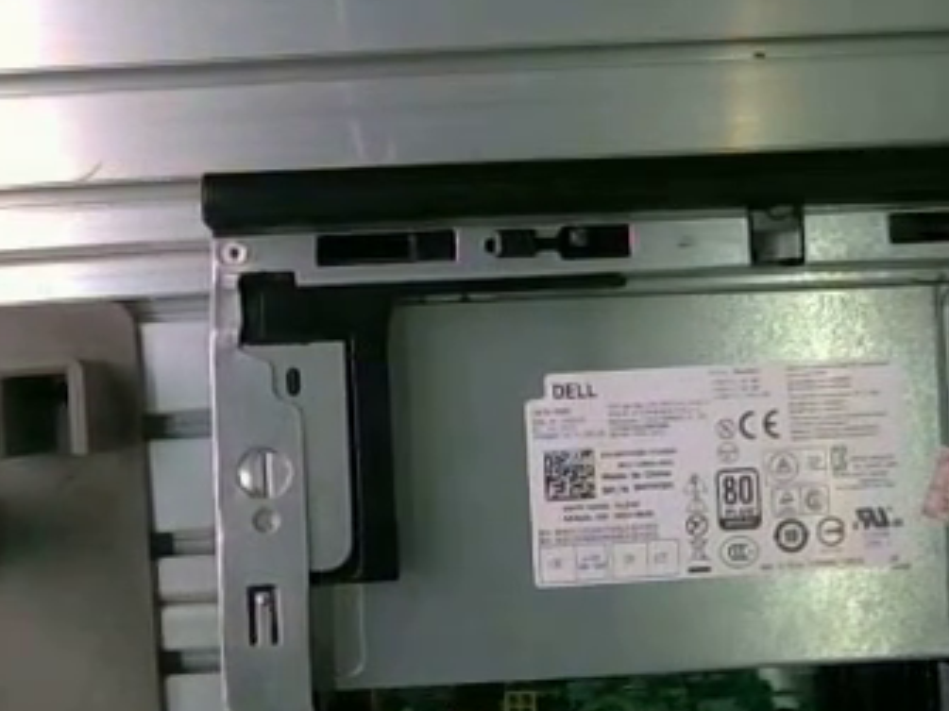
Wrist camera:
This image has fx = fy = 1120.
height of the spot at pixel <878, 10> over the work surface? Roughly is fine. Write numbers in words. zero inches
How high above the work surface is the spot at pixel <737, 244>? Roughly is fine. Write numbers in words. seven inches
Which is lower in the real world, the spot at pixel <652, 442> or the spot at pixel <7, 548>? the spot at pixel <7, 548>
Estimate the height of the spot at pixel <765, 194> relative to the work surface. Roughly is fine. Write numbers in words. seven inches
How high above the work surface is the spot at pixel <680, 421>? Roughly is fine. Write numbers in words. six inches
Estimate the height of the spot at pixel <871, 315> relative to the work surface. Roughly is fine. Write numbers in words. six inches
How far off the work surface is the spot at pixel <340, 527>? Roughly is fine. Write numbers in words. seven inches
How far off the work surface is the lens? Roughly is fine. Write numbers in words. fifteen inches
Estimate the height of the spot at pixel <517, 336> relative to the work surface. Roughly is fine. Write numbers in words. six inches
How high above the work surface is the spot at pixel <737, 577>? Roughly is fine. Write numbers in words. six inches
